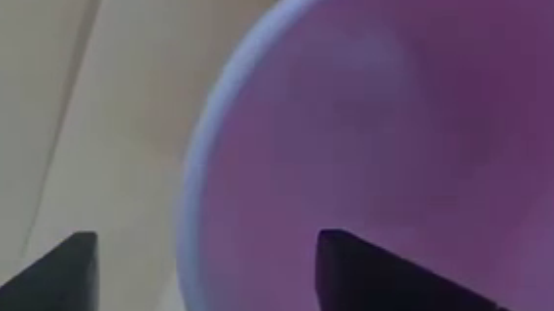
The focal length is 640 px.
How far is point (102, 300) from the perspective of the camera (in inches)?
7.26

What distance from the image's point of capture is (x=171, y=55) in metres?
0.172

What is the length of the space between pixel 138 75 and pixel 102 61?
0.011 metres

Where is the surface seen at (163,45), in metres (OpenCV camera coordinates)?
(-0.031, -0.030, 0.171)

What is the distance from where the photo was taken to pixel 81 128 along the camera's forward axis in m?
0.173

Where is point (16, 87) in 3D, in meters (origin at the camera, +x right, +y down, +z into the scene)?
(-0.073, -0.019, 0.169)

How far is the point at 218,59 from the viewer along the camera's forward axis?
173 mm

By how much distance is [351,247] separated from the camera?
10.1cm

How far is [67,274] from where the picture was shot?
8.1 centimetres

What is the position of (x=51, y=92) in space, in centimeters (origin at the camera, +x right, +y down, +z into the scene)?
(-6.3, -1.8, 17.0)

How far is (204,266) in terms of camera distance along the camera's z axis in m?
0.098

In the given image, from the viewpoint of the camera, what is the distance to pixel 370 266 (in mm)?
93

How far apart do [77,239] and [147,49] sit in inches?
3.37

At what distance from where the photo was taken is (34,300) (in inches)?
2.86
